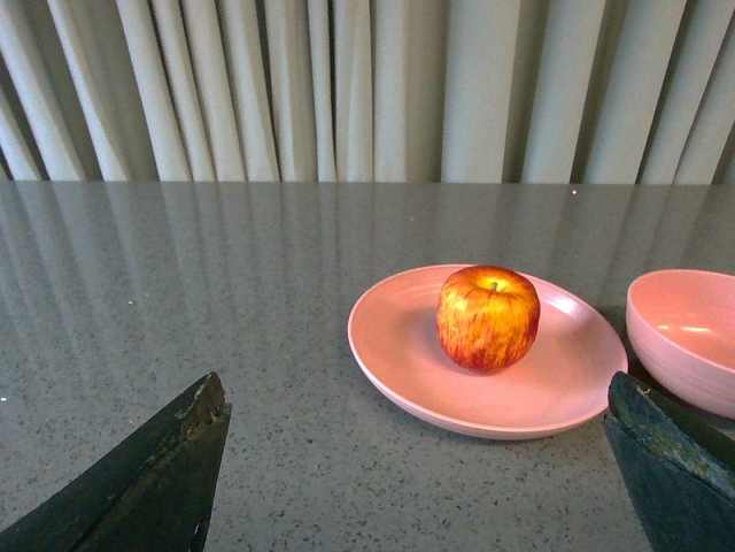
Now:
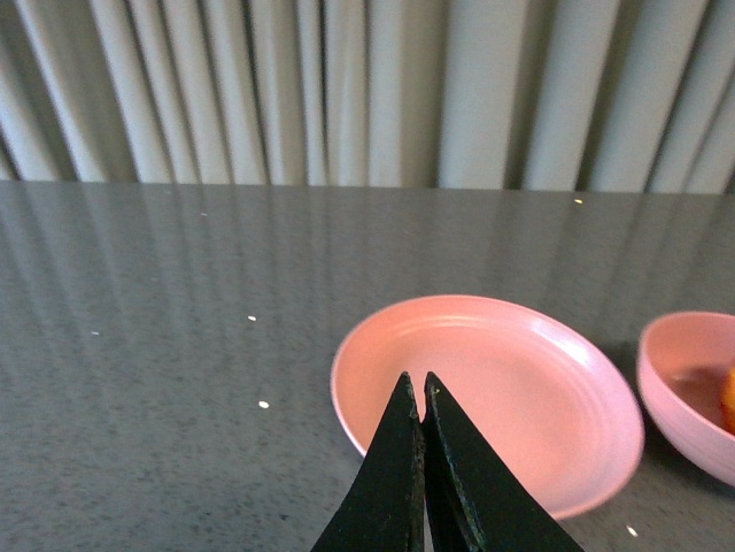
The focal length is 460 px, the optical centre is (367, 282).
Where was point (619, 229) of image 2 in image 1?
[613, 215]
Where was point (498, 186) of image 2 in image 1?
[499, 180]
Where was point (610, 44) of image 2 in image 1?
[599, 44]
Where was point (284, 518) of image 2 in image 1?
[310, 441]
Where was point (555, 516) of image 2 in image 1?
[551, 427]
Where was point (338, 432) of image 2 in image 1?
[355, 377]
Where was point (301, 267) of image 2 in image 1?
[315, 248]
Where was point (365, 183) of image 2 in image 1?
[372, 179]
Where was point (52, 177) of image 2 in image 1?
[77, 177]
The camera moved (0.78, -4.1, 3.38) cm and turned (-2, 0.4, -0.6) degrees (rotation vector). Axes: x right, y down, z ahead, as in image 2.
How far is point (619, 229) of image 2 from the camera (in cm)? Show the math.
Match in image 1: (613, 215)
Lens distortion: small
Corrected for the turn = (613, 215) rotated by (2, -0.4, 0.6) degrees = (611, 201)
Shift in y = 201 - 229 = -28 px
Pixels from centre = 201 - 282 = -81 px
Depth = (focal length × move down - pixels from centre × move ahead) / shift = (460 × (-4.1) - (-81) × 3.38) / (-28) = (-1886 - (-273.78)) / (-28) = -1612.22 / (-28) = 57.6 cm
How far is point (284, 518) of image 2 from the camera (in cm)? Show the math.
Match in image 1: (310, 441)
Lens distortion: small
Corrected for the turn = (310, 441) rotated by (2, -0.4, 0.6) degrees = (306, 423)
Shift in y = 423 - 518 = -95 px
Pixels from centre = 423 - 282 = 141 px
Depth = (focal length × move down - pixels from centre × move ahead) / shift = (460 × (-4.1) - 141 × 3.38) / (-95) = (-1886 - 476.58) / (-95) = -2362.58 / (-95) = 24.9 cm
